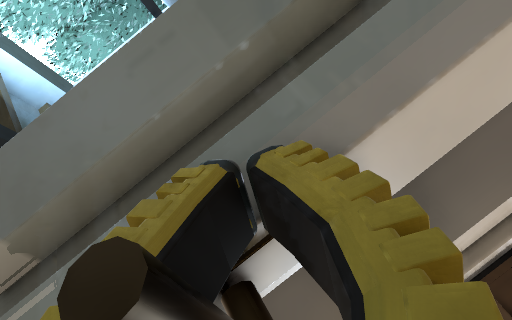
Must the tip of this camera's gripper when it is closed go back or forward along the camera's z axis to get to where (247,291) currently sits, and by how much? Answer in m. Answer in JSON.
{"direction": "forward", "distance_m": 0.034}

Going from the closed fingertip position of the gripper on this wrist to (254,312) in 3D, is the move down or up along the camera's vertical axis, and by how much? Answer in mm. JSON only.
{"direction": "down", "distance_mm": 49}

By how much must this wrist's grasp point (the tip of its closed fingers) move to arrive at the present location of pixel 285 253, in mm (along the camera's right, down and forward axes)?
(14, 29, 43)

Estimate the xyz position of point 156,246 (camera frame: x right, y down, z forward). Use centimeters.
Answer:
(-2.4, 2.1, 10.3)

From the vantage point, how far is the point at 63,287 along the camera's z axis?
68 millimetres

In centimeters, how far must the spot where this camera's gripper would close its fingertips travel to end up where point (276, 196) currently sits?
2.4

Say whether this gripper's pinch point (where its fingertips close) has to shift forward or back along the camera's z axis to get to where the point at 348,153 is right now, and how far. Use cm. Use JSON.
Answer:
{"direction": "forward", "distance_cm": 2.3}

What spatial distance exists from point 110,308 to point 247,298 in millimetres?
116

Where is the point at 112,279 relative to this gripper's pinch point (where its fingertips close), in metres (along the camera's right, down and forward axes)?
(-0.021, 0.007, -0.075)

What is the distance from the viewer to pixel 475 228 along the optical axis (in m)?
0.27

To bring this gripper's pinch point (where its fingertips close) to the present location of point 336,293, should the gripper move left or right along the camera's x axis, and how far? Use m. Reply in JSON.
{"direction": "right", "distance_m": 0.020}

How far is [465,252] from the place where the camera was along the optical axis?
32.4cm

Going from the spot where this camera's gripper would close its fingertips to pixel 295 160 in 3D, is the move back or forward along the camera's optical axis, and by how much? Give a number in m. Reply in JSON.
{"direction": "back", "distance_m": 0.020}

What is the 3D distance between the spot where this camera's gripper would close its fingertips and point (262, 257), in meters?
0.05

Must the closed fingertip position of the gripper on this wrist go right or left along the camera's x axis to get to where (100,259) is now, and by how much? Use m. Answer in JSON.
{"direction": "left", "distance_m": 0.024}

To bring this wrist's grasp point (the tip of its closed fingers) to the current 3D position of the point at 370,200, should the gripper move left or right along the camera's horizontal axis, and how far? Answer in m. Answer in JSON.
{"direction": "right", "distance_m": 0.027}

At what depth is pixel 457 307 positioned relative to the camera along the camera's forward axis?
0.06 meters

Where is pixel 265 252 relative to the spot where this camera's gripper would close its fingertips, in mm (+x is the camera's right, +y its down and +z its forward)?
(5, 27, 34)
